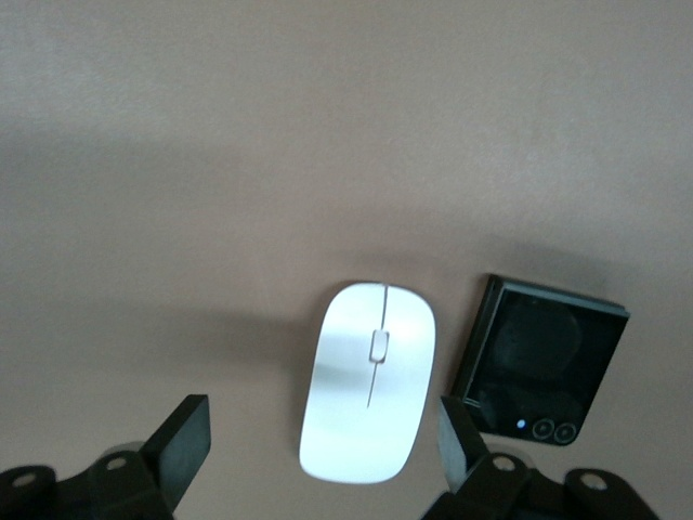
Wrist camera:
**What's the grasp width for the mouse (mm)?**
56 mm

